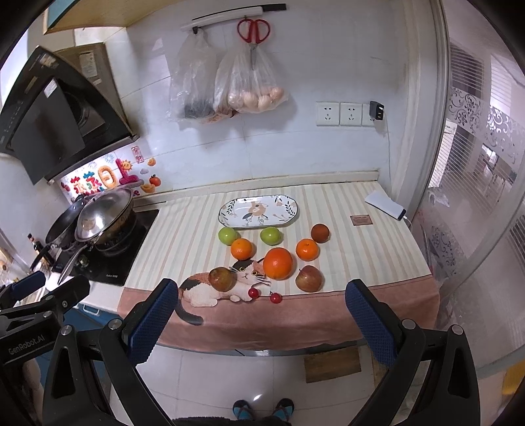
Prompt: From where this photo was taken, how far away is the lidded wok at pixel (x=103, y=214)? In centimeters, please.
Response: 59.0 centimeters

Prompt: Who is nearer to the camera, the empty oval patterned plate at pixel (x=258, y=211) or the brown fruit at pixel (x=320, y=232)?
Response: the brown fruit

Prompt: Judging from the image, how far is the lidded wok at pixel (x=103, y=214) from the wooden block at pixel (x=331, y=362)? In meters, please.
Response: 1.189 meters

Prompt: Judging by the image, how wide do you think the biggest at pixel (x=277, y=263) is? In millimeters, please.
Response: 78 millimeters

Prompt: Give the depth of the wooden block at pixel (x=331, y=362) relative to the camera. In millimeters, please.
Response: 772 millimeters

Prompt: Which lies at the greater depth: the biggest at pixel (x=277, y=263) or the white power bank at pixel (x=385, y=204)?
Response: the white power bank

